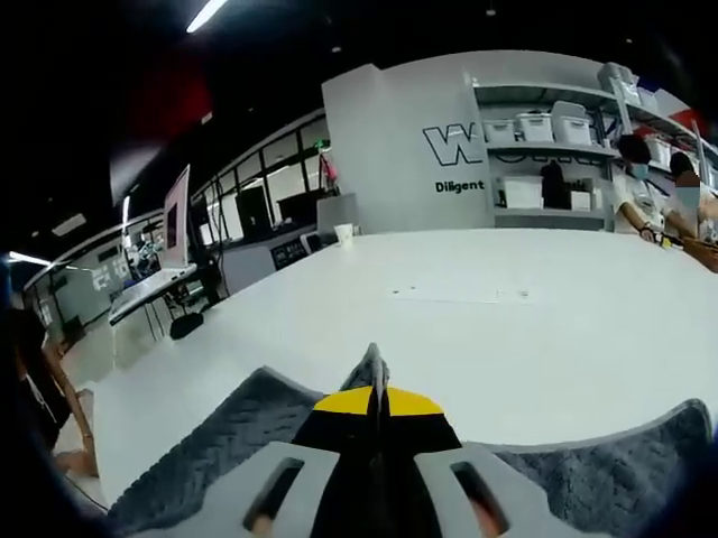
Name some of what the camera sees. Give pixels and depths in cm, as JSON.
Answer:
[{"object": "paper cup", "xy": [343, 233], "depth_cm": 88.3}, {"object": "grey towel", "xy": [213, 447], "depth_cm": 14.2}]

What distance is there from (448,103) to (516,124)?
0.86 m

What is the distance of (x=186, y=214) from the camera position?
1.328 feet

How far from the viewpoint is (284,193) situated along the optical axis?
391.1 cm

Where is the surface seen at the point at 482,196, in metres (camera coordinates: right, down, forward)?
(1.169, -0.882, 2.186)

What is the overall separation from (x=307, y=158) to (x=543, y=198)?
11.278ft

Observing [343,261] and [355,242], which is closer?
[343,261]

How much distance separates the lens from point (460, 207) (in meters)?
2.34

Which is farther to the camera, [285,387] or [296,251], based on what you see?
[296,251]

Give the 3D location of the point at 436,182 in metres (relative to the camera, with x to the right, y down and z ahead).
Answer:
(0.702, -1.060, 2.328)

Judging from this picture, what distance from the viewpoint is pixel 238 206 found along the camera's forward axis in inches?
95.10

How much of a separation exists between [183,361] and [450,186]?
2.58m

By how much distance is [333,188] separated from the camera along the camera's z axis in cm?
252.4

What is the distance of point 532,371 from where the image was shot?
187 mm

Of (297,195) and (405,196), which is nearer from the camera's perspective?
(405,196)

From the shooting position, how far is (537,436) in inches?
4.72

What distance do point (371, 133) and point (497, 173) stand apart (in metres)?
1.44

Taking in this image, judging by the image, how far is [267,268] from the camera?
6.932 feet
